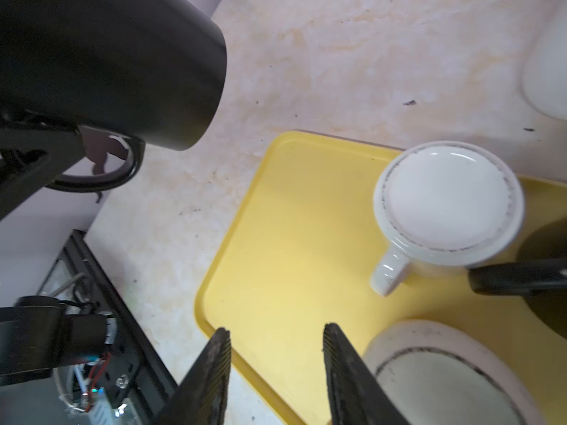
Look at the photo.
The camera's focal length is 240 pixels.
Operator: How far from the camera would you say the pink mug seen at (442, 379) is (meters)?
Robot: The depth is 0.125 meters.
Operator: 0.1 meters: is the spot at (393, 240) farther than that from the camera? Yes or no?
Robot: yes
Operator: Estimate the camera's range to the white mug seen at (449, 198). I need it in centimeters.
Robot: I'd estimate 15.8 centimeters.
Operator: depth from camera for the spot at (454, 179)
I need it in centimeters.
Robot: About 15.9 centimeters.
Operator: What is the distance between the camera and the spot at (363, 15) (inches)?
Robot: Estimated at 13.7 inches.
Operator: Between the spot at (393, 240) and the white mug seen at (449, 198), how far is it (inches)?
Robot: I get 1.7 inches.
